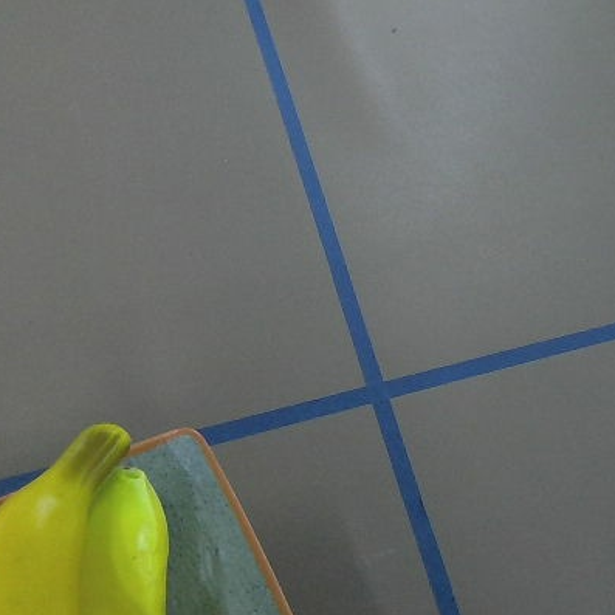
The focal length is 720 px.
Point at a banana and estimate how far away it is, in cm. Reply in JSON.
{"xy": [126, 553], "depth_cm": 27.1}
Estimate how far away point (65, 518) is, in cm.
25.8
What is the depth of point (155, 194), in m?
0.419
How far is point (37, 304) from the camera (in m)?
0.381
